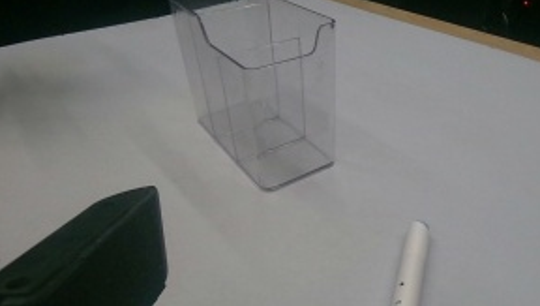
Depth reading at the spot at (518, 199)? Answer in centimetres. Return JSON.
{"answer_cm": 24.3}
Estimate the camera's range to the spot at (469, 261). Answer in centimetres. Return JSON.
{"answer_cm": 20.7}
Distance from the spot at (537, 260) to the spot at (377, 94)? Answer in centimetres. Return JSON.
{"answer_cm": 21.7}
How far into the scene is the spot at (130, 76), counting from the camera? Answer in centimetres. Return JSON.
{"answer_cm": 45.7}
Could you estimate how far the spot at (377, 94) is from the camera? Answer in centimetres. Return JSON.
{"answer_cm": 38.3}
